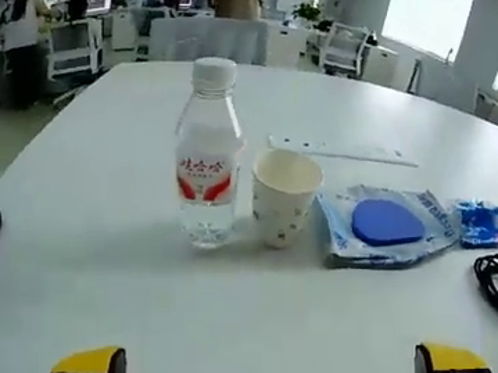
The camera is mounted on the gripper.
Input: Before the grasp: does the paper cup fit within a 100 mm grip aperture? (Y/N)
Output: Y.
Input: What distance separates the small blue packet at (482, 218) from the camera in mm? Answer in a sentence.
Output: Relative to the camera, the small blue packet at (482, 218) sits at a depth of 380 mm.
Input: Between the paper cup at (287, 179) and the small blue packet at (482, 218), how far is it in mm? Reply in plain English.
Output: Straight-line distance, the small blue packet at (482, 218) to the paper cup at (287, 179): 336 mm.
